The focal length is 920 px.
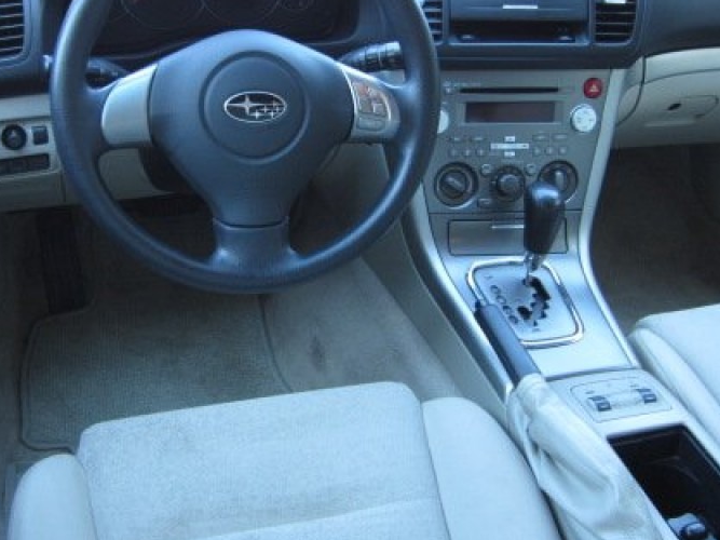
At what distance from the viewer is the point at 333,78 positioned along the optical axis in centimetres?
123

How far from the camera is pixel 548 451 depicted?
128cm

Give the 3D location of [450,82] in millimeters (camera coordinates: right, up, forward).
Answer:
(166, 343, 1688)

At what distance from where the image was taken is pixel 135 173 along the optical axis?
175cm

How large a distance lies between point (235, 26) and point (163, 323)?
854 millimetres

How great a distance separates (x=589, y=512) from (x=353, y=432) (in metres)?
0.33

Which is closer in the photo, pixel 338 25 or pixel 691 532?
pixel 691 532

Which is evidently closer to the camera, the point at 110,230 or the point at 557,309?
the point at 110,230

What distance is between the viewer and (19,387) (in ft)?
6.39

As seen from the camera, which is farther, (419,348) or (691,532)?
(419,348)

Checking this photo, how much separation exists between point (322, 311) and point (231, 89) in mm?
984

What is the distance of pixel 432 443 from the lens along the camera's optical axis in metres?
1.30

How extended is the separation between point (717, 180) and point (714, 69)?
0.77 metres

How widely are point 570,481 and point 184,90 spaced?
0.71 m

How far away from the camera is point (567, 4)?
1643 millimetres

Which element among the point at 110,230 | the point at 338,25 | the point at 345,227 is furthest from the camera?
the point at 345,227

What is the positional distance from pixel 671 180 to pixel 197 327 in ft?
4.73

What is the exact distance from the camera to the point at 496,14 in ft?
5.33

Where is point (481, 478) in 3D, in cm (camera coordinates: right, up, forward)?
(16, -27, 123)

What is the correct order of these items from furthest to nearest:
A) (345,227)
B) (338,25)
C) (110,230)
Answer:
(345,227) > (338,25) > (110,230)

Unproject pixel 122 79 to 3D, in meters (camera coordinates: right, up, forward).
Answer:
(-0.32, 0.25, 1.20)

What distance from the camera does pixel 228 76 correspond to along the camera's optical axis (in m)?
1.18

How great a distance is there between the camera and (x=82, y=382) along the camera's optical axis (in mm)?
1986
